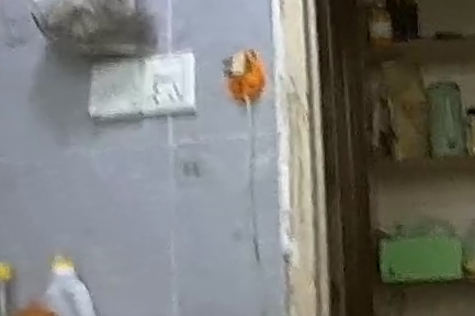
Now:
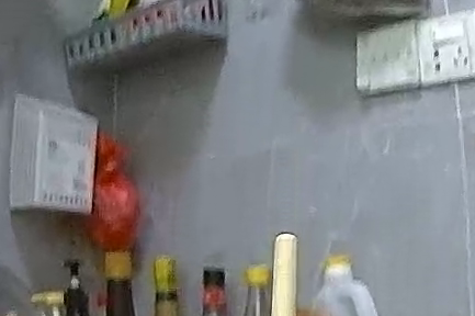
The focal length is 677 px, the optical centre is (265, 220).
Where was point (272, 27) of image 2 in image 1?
[27, 54]
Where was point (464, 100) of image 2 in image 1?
[176, 130]
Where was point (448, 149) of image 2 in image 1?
[160, 172]
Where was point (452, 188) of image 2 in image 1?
[162, 204]
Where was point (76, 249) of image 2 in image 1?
out of view
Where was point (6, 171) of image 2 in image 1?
out of view
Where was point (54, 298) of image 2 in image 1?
out of view
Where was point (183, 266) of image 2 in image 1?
out of view
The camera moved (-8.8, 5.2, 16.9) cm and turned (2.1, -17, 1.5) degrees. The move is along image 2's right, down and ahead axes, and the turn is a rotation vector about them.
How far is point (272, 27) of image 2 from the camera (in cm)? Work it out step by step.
In image 1: (27, 54)
Lens distortion: too large to triangulate
Estimated depth ~ 95.9 cm
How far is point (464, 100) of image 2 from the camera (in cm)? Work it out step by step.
In image 1: (176, 130)
Lens distortion: too large to triangulate
Estimated depth ~ 80.2 cm
